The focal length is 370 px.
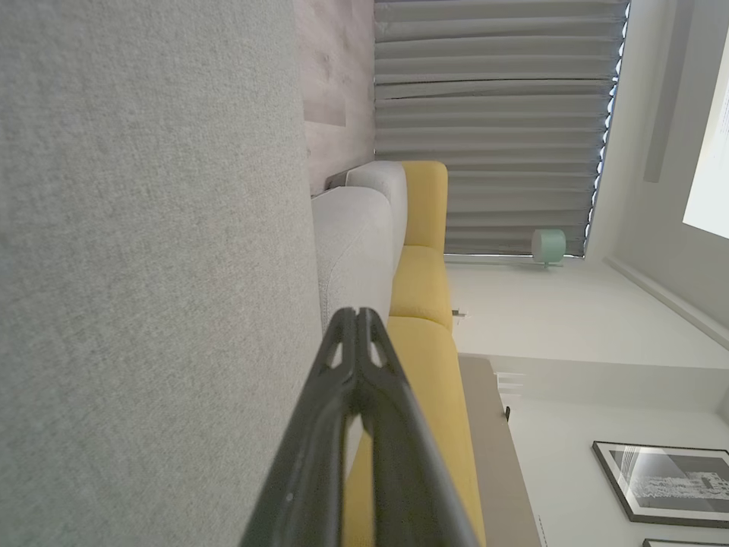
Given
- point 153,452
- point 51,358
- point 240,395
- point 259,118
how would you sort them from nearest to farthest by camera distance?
point 51,358 < point 153,452 < point 240,395 < point 259,118

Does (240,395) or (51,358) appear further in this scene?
(240,395)

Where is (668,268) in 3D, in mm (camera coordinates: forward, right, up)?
(2763, 2264, 37)

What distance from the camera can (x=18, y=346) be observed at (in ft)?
0.324

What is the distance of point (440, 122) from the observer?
3.376 meters

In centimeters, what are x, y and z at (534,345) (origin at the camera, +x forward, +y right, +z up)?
(209.4, 96.0, -40.5)

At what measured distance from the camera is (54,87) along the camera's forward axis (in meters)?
0.109

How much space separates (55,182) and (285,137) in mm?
211

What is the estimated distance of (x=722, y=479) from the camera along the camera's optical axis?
1518mm

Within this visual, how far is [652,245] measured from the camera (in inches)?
116.87

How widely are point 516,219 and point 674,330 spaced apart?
1.667 metres

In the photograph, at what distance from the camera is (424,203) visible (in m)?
2.775

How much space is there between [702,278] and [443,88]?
2410 mm

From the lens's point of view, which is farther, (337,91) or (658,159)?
(658,159)

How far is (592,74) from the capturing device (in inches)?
122.30

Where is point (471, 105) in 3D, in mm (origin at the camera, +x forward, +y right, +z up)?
(3299, 927, 1466)

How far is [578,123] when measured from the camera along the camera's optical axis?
323.9cm

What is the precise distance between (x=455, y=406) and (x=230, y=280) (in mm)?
1142

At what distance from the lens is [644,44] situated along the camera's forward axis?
2.946 meters

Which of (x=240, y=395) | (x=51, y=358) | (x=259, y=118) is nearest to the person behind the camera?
(x=51, y=358)

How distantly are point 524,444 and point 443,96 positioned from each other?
2.835 meters

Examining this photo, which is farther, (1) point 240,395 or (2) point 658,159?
(2) point 658,159

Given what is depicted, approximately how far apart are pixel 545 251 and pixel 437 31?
203.0cm
